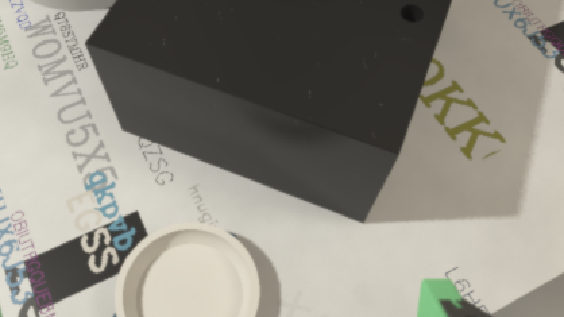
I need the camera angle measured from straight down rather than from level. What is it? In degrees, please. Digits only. 28
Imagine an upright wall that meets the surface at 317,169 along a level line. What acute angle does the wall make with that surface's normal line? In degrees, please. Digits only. 90
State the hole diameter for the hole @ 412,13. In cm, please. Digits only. 1.0
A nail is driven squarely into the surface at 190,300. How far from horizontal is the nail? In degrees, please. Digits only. 90
